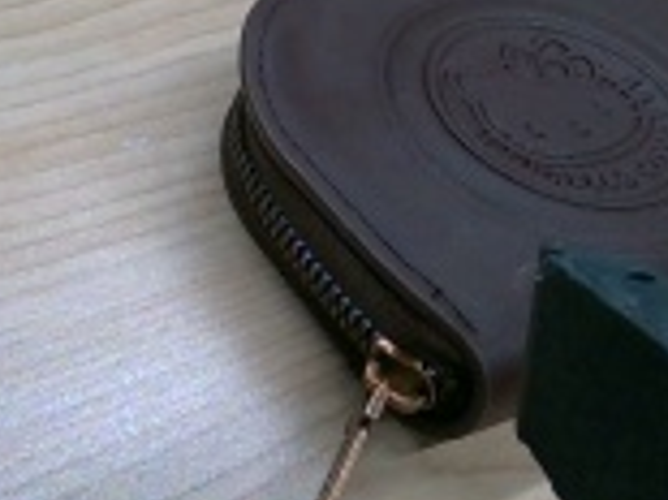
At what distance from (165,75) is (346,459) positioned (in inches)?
3.58

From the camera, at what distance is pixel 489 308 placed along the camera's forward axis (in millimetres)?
138

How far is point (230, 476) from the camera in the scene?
0.136 m

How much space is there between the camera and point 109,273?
0.496ft

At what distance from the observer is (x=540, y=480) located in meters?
0.156

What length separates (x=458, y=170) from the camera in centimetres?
15.4

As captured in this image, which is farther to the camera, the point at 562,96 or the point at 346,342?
the point at 562,96

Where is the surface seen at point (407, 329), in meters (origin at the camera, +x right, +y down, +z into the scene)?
(0.010, 0.011, 0.138)

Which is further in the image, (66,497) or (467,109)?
(467,109)

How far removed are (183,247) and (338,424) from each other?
0.040 meters

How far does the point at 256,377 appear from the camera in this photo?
148 millimetres

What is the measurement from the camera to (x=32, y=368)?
135mm

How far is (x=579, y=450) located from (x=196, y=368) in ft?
0.221

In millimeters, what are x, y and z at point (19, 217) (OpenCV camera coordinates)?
(-53, -5, 152)

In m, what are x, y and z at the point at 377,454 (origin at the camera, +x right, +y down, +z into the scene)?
(0.006, 0.032, 0.148)

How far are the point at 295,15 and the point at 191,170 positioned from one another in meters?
0.033

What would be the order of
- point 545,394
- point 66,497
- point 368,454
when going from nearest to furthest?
point 545,394 < point 66,497 < point 368,454

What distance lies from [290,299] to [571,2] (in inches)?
3.30

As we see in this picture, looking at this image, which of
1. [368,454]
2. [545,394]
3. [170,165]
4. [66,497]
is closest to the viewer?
[545,394]

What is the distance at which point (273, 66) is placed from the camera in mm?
156

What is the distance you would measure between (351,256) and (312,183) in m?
0.013

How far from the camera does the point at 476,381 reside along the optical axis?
134 mm
